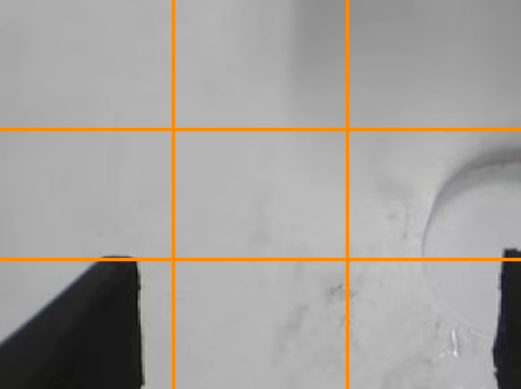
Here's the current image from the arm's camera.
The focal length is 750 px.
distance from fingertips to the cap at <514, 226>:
0.07 metres
